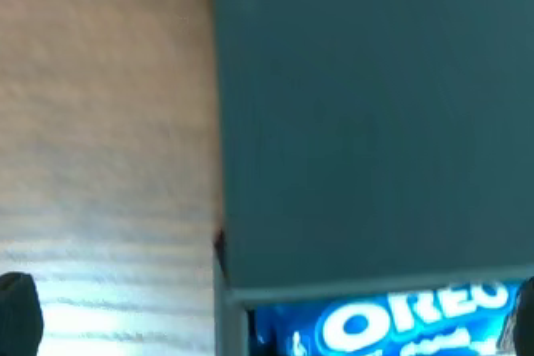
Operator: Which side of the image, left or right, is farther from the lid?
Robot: left
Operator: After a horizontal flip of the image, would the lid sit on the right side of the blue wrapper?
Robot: no
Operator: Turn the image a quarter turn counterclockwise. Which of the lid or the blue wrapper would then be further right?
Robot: the blue wrapper
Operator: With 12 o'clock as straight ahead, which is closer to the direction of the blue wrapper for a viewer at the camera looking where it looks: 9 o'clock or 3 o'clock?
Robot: 3 o'clock
